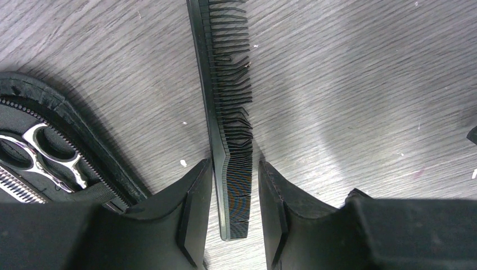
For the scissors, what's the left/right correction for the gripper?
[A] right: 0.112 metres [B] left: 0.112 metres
[B]
